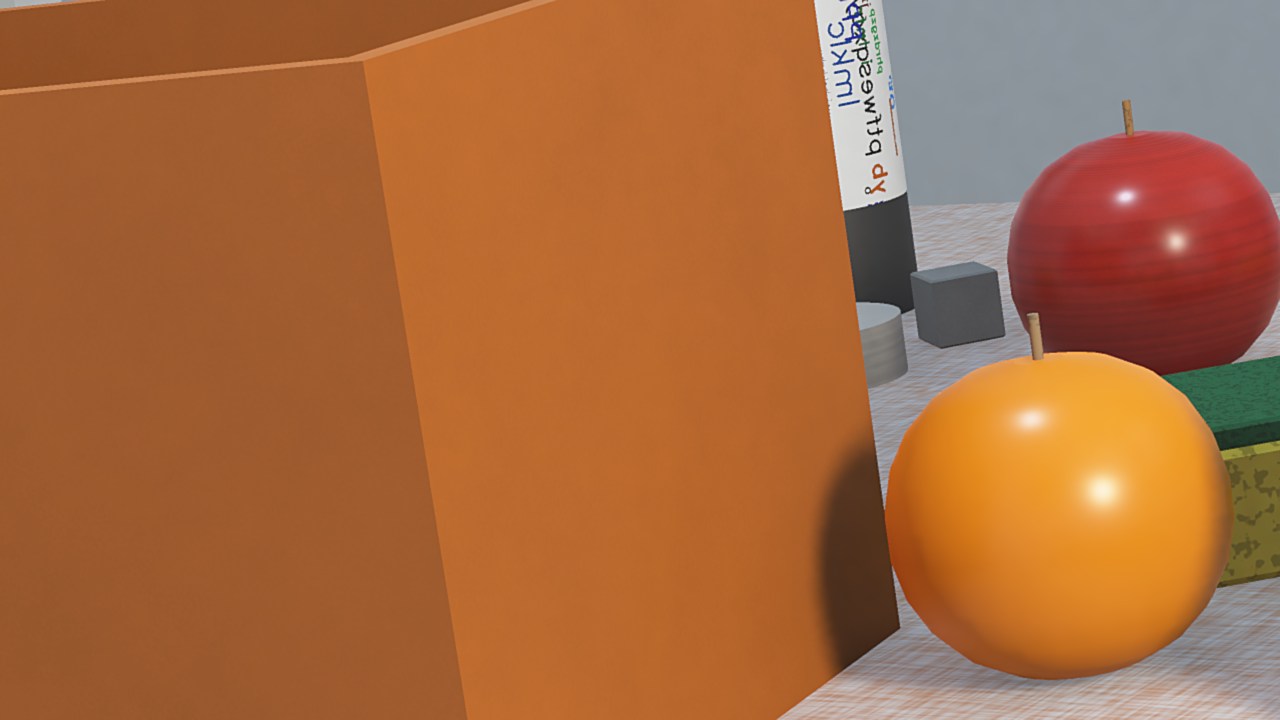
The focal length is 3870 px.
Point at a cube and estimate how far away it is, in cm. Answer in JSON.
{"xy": [957, 304], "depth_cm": 126.0}
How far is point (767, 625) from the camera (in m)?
0.86
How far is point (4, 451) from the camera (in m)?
0.78
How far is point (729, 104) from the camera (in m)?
0.86
